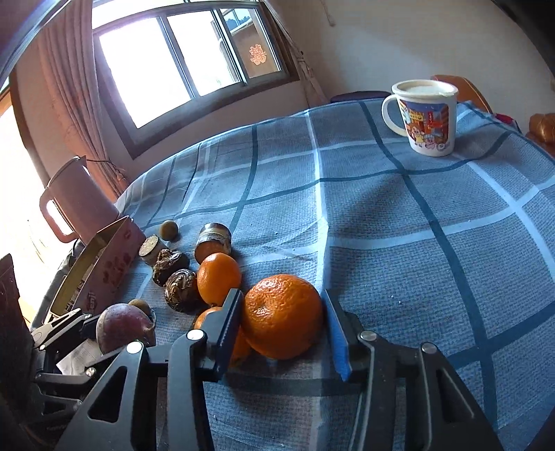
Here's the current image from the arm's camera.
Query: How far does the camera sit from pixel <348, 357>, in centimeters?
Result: 6.8 cm
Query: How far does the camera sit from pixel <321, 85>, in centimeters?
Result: 198.3 cm
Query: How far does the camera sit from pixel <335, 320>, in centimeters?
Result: 9.1 cm
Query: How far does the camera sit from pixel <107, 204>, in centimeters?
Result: 41.7 cm
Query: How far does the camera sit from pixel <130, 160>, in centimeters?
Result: 95.3 cm
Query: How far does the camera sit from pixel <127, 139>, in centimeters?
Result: 89.6 cm
